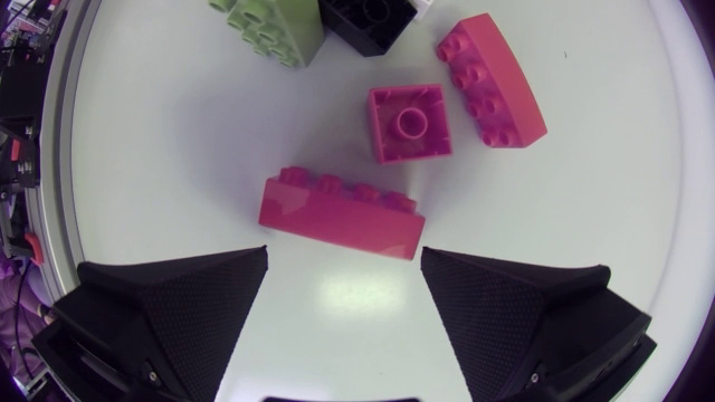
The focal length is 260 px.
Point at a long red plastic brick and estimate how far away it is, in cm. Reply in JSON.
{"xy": [359, 218], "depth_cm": 9.7}
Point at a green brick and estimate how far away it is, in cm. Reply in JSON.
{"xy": [279, 24], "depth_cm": 6.9}
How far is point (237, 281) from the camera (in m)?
0.084
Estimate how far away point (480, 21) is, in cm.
8.4
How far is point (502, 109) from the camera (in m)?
0.095
